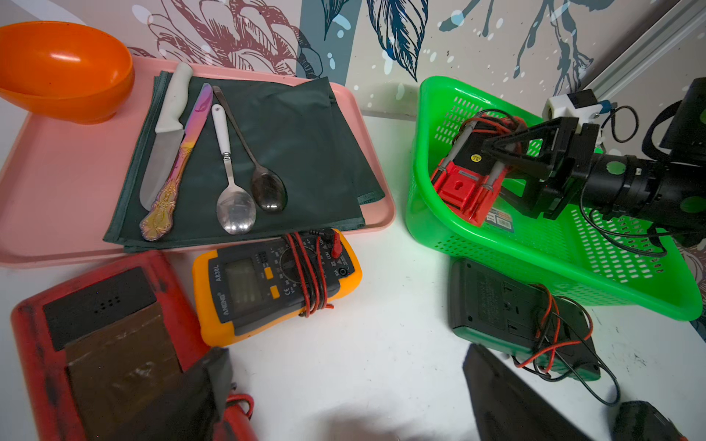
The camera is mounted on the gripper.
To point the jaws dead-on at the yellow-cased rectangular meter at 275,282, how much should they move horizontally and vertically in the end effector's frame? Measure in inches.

It's 2 in to the left and 2 in down in the gripper's frame.

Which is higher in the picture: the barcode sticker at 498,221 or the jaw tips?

In the picture, the barcode sticker at 498,221 appears higher than the jaw tips.

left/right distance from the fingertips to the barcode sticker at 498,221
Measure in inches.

Best guess: 9 in to the right.

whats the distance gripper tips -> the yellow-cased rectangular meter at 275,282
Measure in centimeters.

I estimate 13 cm.

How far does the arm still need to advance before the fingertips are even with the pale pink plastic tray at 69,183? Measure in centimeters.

16 cm.

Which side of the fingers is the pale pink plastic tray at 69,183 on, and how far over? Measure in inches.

From here, 11 in to the left.

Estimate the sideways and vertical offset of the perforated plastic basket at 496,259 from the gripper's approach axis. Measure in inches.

The in-plane displacement from the gripper axis to the perforated plastic basket at 496,259 amounts to 7 in to the right and 3 in down.

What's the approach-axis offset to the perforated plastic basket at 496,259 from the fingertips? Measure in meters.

0.18 m from the fingertips.

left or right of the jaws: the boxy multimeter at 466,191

That's right.

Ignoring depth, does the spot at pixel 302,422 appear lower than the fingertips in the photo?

Yes.

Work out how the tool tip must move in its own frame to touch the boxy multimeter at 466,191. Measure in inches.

The fingertips will meet the boxy multimeter at 466,191 after a gripper-frame move of 6 in to the right, 1 in down and 9 in forward.

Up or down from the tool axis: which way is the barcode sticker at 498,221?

To aim directly at the barcode sticker at 498,221, the end effector must shift, in its own frame, down.

